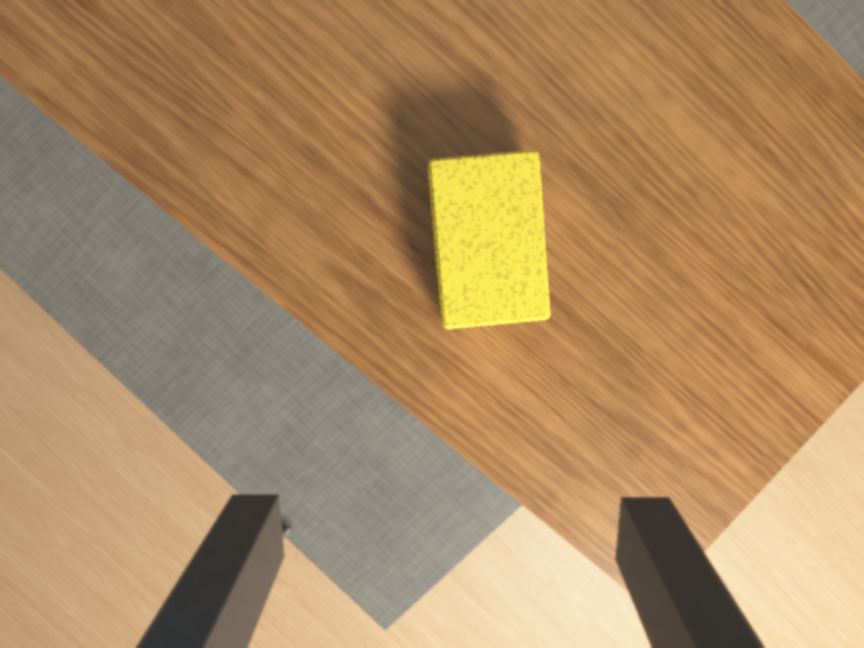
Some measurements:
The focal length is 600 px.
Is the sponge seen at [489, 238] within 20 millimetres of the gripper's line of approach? No
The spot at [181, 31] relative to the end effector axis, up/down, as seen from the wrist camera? 163 millimetres up
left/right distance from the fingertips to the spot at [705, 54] 183 millimetres to the right
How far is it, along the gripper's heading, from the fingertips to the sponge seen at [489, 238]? 281 millimetres
